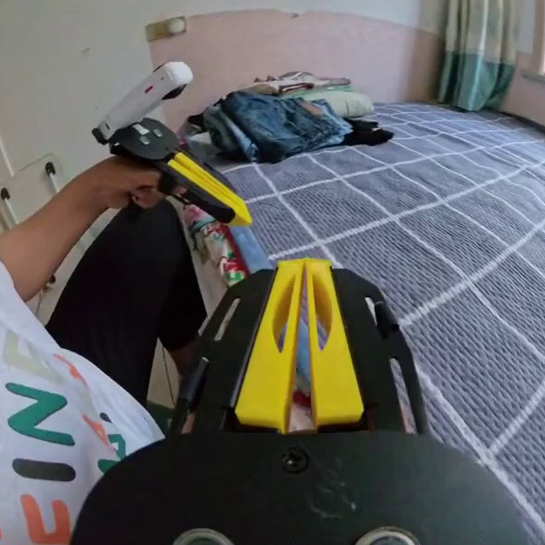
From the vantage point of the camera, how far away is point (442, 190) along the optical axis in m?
0.48

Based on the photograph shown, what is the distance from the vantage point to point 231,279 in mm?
375

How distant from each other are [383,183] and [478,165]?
37.4 centimetres

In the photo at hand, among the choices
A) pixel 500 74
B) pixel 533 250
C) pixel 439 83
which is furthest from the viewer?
pixel 439 83

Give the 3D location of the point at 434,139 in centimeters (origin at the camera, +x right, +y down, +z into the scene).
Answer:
(56.7, -48.1, 72.1)

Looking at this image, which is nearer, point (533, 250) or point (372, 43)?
point (533, 250)

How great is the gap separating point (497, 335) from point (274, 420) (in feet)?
1.10

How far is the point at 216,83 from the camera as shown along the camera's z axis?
1.08 m

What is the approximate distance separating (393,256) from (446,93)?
5.842ft

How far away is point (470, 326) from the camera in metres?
0.26

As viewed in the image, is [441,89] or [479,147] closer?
[479,147]

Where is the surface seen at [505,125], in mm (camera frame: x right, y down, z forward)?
(1328, -873, 929)

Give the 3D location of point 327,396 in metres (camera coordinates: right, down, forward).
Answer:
(0.014, 0.034, 0.063)

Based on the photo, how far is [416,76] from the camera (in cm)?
125.2

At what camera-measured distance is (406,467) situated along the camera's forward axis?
0.131 feet

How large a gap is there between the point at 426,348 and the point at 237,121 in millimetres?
727

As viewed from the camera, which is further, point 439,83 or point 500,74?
point 439,83

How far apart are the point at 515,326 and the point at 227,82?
1459 millimetres

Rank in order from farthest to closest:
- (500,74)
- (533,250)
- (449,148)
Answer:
1. (500,74)
2. (449,148)
3. (533,250)

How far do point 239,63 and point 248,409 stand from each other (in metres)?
1.46

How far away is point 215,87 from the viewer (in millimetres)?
1089

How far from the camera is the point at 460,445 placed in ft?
0.56

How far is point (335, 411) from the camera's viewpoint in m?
0.06
